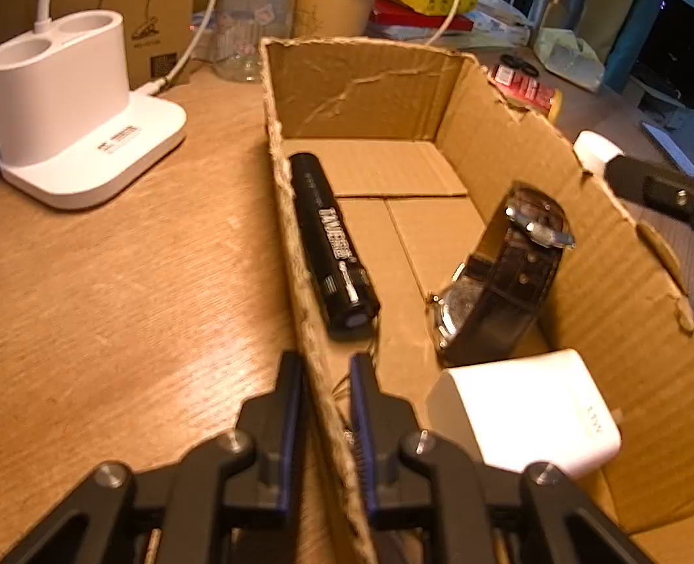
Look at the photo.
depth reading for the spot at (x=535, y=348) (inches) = 6.6
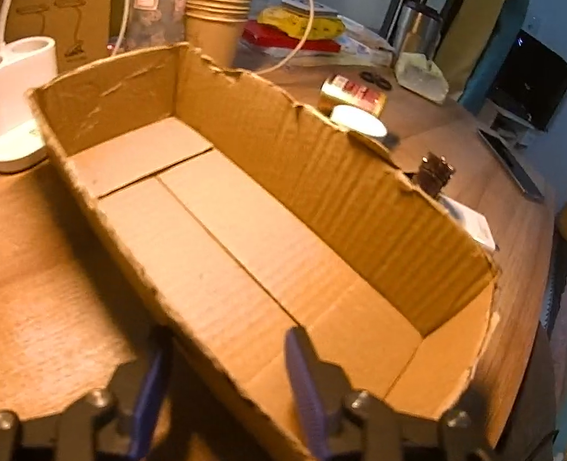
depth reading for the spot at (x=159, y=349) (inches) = 3.8
